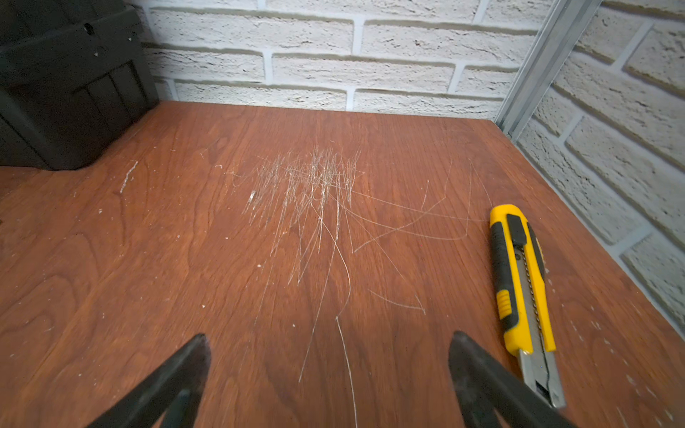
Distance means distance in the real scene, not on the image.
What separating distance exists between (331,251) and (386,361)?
89mm

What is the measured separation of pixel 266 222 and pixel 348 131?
0.628ft

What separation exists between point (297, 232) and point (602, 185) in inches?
13.32

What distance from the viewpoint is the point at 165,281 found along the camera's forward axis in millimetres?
186

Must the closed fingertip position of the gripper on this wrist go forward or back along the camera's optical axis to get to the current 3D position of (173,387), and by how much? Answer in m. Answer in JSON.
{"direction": "back", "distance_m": 0.021}

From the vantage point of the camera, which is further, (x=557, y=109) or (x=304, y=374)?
(x=557, y=109)

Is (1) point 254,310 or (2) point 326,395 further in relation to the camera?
(1) point 254,310

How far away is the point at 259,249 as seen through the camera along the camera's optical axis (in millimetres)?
211

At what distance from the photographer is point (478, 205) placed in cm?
26.6

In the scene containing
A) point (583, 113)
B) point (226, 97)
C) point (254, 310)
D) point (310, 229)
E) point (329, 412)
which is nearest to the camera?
point (329, 412)

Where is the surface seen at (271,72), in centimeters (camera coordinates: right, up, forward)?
(-9.9, 21.1, 39.4)

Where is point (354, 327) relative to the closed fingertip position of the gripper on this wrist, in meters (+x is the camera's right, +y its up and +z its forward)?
(0.015, -0.027, 0.077)

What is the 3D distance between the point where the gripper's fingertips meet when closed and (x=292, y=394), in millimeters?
75

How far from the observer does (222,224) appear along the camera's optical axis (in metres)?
0.23

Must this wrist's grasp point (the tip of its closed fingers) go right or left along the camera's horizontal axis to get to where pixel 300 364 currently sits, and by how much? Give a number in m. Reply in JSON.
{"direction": "left", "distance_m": 0.021}

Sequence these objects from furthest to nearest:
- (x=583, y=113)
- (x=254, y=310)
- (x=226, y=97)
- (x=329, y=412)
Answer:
(x=226, y=97)
(x=583, y=113)
(x=254, y=310)
(x=329, y=412)

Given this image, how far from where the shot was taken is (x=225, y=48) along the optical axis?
0.37 m

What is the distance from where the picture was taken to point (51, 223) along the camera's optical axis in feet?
0.71

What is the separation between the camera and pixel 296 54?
37.8 centimetres

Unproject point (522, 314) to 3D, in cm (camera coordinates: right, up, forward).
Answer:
(13.6, -6.9, 17.2)

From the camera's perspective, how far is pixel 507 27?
356 mm

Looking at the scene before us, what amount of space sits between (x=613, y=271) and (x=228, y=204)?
0.37 m

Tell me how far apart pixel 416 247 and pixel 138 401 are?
204mm

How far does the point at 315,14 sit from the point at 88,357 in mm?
421

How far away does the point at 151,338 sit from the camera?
0.523 feet

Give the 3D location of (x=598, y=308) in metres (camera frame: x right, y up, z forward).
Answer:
(0.215, -0.074, 0.193)

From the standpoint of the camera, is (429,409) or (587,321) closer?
(429,409)
